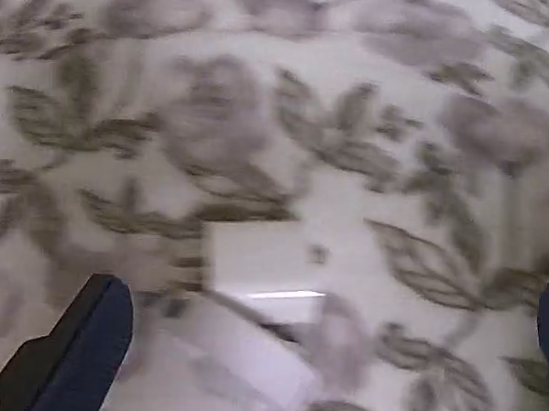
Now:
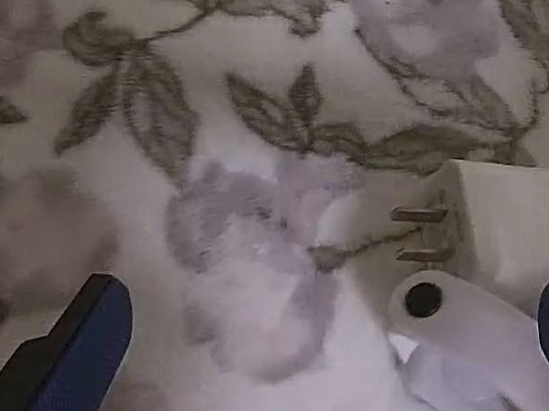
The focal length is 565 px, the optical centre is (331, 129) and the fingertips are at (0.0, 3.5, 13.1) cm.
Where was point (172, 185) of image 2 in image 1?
[52, 260]
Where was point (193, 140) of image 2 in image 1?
[63, 232]
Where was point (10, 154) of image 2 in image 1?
out of view
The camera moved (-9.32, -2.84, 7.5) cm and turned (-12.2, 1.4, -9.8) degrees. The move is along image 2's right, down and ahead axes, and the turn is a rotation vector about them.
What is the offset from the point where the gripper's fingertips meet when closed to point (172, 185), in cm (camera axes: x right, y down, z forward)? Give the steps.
In image 1: (52, 260)
Lens distortion: too large to triangulate
Depth by eye ≈ 15.9 cm
Right of the camera = (x - centre x) * depth / focal length = (172 - 331) * 15.9 / 565 = -4.5 cm
Down from the camera = (y - centre y) * depth / focal length = (185 - 129) * 15.9 / 565 = 1.6 cm
From the fingertips = (right, down, depth) - fingertips = (-4.5, 1.6, 15.9) - (0.0, 3.5, 13.1) = (-4.5, -1.9, 2.8) cm
Is that point where the fingertips would close? no
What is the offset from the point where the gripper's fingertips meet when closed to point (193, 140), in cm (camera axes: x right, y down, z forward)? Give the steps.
In image 1: (63, 232)
Lens distortion: too large to triangulate
Depth by eye ≈ 16.5 cm
Right of the camera = (x - centre x) * depth / focal length = (193 - 331) * 16.5 / 565 = -4.0 cm
Down from the camera = (y - centre y) * depth / focal length = (140 - 129) * 16.5 / 565 = 0.3 cm
From the fingertips = (right, down, depth) - fingertips = (-4.0, 0.3, 16.5) - (0.0, 3.5, 13.1) = (-4.0, -3.2, 3.4) cm
Is that point where the fingertips would close? no
